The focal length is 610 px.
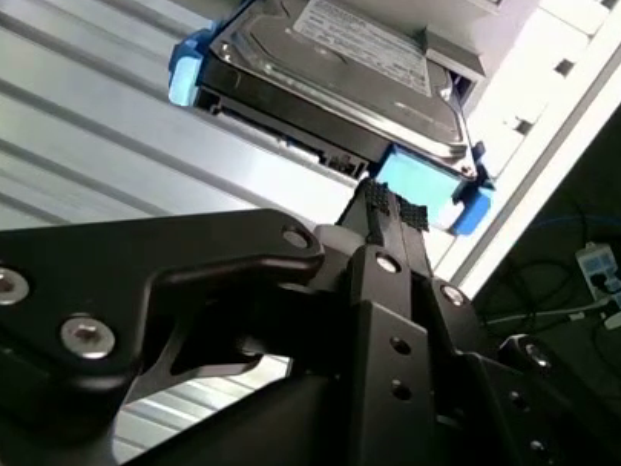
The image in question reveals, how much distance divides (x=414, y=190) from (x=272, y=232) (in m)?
0.108

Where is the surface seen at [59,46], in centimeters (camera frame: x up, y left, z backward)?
(10.7, 14.4, -36.3)

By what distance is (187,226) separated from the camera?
10.1 cm

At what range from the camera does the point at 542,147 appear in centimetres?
35.9

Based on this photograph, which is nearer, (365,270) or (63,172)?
(365,270)

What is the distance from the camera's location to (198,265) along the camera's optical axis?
0.093 meters

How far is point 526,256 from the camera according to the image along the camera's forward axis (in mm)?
1315

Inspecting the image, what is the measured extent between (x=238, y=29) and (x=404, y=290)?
13.6 cm

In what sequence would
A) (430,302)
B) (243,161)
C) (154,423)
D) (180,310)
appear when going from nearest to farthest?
(180,310) → (430,302) → (243,161) → (154,423)

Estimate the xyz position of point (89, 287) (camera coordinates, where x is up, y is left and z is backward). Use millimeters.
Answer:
(-7, 28, -79)

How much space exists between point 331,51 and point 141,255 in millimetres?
167

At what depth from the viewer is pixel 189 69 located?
7.52 inches

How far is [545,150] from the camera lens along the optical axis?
1.192 feet

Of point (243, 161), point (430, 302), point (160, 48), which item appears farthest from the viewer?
point (243, 161)

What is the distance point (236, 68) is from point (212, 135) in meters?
0.185

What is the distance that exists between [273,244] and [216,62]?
0.357 ft

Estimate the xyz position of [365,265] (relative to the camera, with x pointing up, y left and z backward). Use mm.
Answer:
(-6, -11, -115)

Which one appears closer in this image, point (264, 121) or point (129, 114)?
point (264, 121)

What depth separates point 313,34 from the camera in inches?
9.59

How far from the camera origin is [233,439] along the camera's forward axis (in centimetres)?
7.3

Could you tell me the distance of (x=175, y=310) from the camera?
93 millimetres

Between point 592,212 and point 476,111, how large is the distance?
101.2 cm

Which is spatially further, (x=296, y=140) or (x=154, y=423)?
(x=154, y=423)
